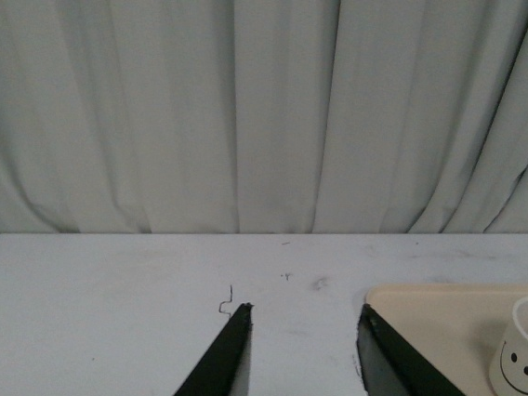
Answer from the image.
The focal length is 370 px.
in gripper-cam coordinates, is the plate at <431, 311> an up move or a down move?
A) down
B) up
A
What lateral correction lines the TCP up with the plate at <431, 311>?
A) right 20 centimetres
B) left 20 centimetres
A
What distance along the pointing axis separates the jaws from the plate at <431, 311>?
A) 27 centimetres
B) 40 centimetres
A
